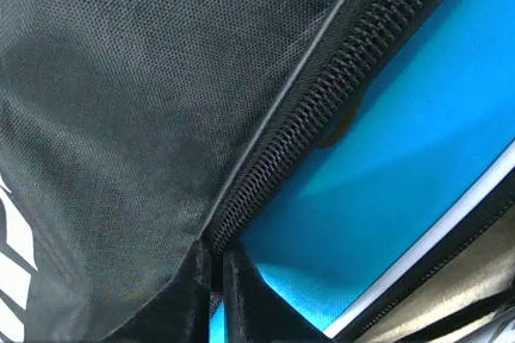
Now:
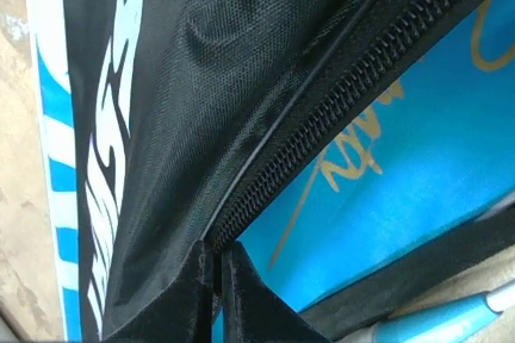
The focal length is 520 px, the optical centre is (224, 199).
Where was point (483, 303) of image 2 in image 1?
out of view
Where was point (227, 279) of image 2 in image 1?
on the gripper
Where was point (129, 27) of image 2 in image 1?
out of view
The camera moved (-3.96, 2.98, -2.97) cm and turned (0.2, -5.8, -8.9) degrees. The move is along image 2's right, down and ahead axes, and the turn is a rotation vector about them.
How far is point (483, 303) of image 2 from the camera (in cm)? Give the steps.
Same point in image 1: out of view, so can't triangulate
Depth by eye ≈ 16.8 cm
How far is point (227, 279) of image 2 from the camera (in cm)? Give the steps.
Same point in image 1: it moves with the camera, so can't triangulate
Depth by eye ≈ 11.3 cm
